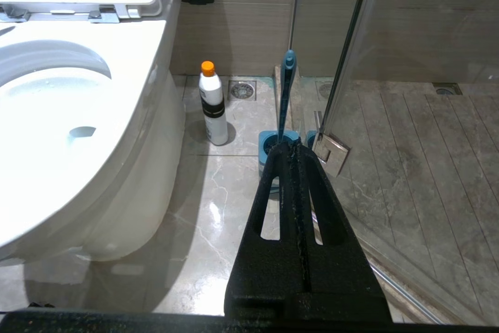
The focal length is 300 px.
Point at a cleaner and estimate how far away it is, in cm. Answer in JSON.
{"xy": [210, 82], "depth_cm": 75.5}
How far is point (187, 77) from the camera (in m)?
1.115
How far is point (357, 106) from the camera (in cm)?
45.4
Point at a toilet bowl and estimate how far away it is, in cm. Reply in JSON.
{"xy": [74, 109], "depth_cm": 66.8}
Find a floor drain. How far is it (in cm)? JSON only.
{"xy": [240, 87], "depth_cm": 109.5}
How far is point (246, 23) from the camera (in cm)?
95.2
